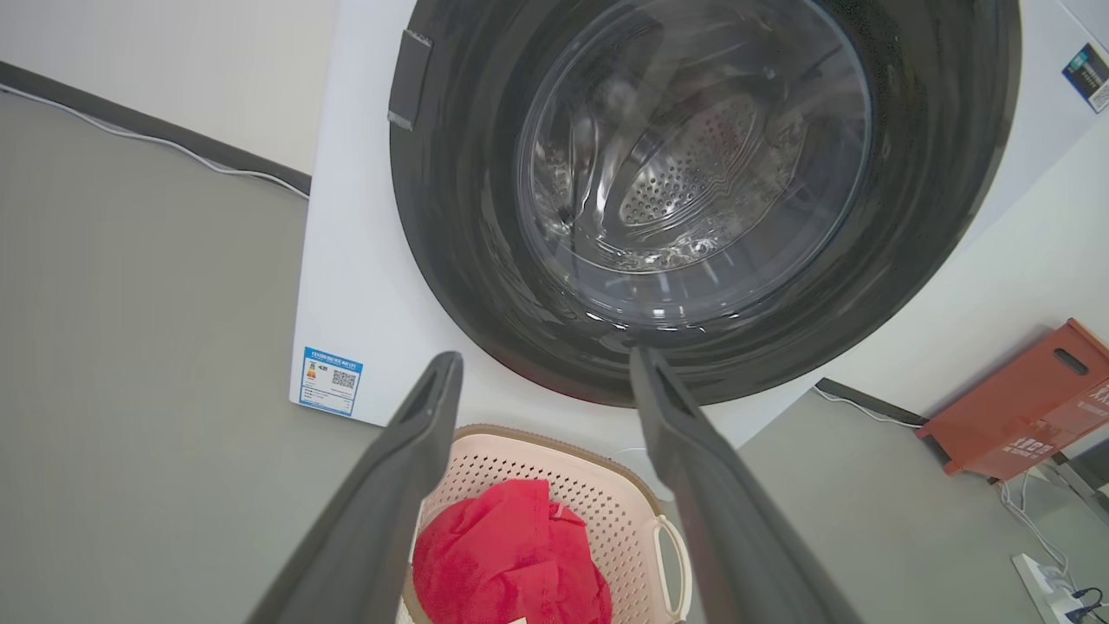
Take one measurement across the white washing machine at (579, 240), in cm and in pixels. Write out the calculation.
Real size ≈ 65.9 cm
Edge pixels: (305, 240), (972, 240)
Size in the image = 972 - 305 = 667 px
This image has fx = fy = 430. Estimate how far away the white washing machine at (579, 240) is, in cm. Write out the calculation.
Depth = focal length * real size / size in the image = 430 * 65.9 / 667 = 42.5 cm
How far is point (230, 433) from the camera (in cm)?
51.3
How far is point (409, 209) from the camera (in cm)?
36.9
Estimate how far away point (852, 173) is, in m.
0.420
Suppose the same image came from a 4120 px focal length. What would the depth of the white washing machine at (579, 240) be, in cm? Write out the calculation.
Depth = focal length * real size / size in the image = 4120 * 65.9 / 667 = 407.1 cm
